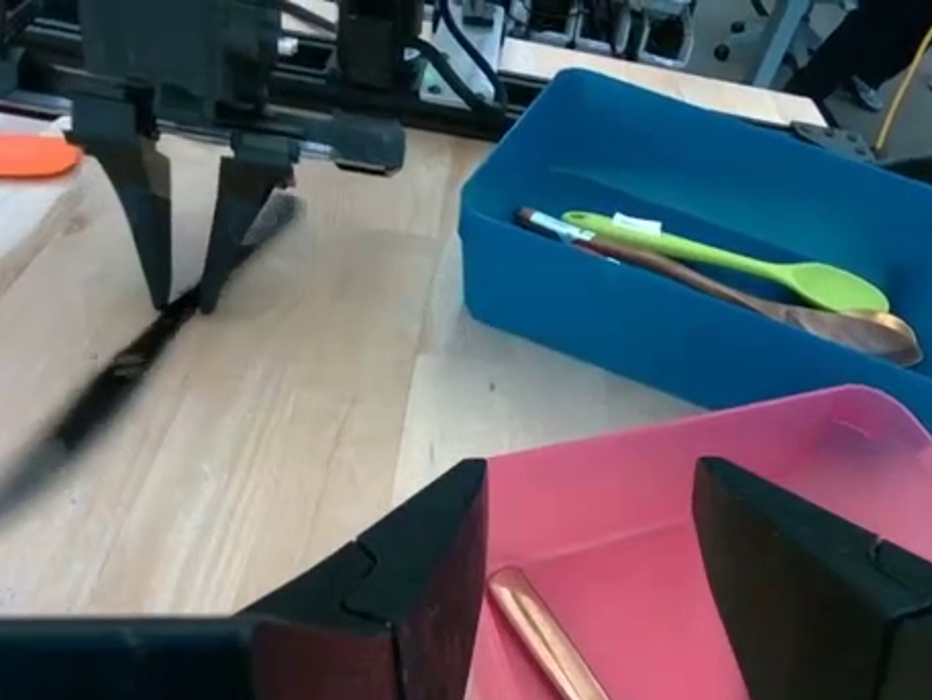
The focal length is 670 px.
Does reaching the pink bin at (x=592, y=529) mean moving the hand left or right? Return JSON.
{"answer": "right"}
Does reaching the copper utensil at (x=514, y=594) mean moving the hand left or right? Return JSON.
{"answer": "left"}
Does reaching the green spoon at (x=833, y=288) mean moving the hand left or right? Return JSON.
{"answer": "right"}
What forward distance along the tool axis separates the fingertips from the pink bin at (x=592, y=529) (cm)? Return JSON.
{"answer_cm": 12.6}
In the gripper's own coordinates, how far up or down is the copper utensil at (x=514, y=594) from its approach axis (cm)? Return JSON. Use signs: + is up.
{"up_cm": -10.5}
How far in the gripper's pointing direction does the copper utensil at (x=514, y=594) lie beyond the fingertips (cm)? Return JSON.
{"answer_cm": 10.2}
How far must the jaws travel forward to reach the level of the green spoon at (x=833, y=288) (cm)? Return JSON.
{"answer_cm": 28.7}
